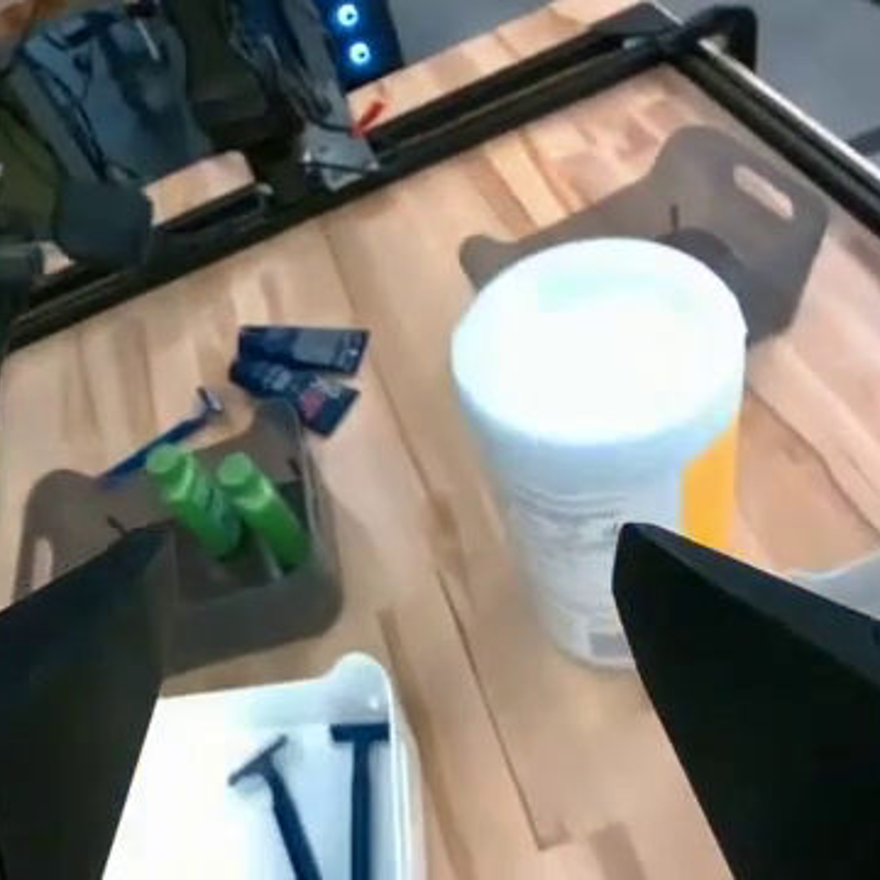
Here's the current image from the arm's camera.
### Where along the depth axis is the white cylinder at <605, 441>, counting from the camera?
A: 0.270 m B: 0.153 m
A: 0.270 m

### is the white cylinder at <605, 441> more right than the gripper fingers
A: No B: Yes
B: Yes

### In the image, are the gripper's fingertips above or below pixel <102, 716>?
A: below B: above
B: above

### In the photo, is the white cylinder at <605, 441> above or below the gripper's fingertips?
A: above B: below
A: above

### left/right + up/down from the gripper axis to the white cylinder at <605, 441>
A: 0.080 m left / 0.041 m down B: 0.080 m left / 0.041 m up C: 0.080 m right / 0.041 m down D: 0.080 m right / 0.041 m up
C: 0.080 m right / 0.041 m down

